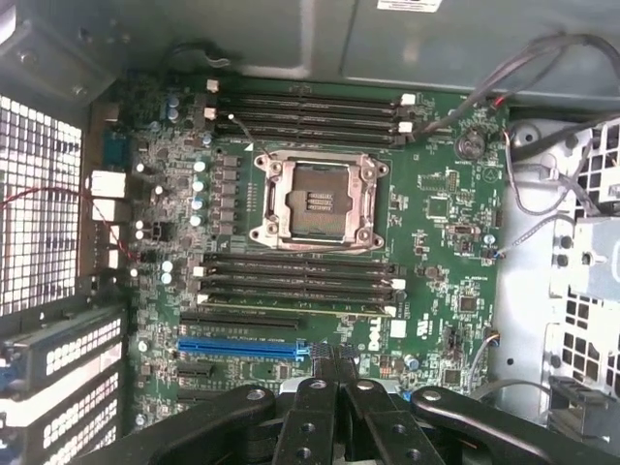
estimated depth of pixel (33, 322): 22.1 centimeters
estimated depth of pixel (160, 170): 29.6 centimeters
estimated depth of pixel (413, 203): 29.9 centimeters
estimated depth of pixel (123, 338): 29.2 centimeters
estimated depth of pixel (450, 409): 9.4 centimeters
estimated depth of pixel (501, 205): 29.9 centimeters
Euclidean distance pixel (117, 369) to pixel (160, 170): 15.6 centimeters
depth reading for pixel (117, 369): 28.7 centimeters
